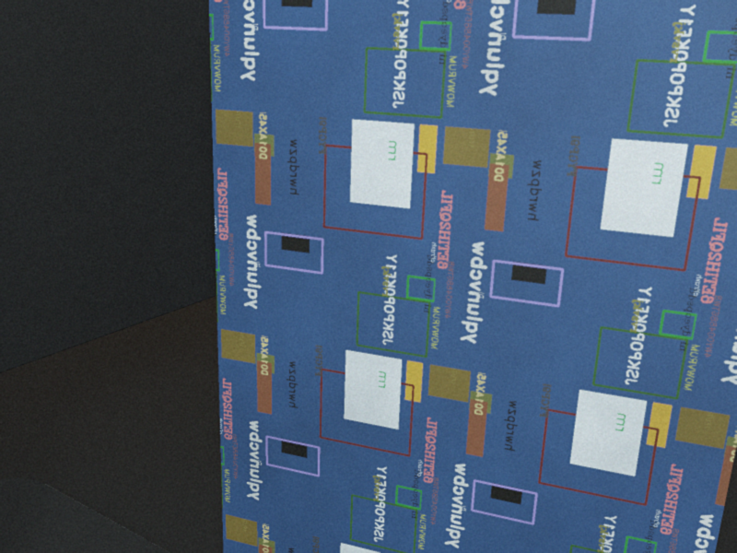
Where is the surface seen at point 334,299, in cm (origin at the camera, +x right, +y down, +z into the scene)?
(-1.2, 0.8, 27.6)

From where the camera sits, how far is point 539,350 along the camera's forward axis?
257 mm

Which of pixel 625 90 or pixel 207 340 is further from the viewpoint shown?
pixel 207 340

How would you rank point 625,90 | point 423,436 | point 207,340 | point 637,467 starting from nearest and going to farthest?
point 625,90, point 637,467, point 423,436, point 207,340

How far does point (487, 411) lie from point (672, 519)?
70mm

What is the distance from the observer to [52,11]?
0.303m

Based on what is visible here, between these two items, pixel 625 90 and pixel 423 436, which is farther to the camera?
pixel 423 436

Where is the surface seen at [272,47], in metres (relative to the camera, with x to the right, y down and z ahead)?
(-0.032, -0.076, 0.257)

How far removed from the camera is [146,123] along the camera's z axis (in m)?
0.352

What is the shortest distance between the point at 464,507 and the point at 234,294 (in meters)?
0.115

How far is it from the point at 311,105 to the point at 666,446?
0.528 ft

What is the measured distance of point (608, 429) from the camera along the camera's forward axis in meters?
0.256

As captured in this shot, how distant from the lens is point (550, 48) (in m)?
0.229

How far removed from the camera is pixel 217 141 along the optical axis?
27.4 cm

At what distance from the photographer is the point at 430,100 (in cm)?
24.5

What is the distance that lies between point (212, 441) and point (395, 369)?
0.247 metres

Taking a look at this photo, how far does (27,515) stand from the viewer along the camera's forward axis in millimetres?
393

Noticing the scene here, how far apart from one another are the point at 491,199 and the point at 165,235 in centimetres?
18.7

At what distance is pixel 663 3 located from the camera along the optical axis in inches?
8.52

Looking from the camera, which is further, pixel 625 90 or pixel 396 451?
pixel 396 451

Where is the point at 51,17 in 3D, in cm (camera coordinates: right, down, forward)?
(-12.4, -10.1, 30.3)

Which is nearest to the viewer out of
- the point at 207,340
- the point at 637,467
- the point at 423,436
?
the point at 637,467

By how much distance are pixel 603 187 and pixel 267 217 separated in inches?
4.52
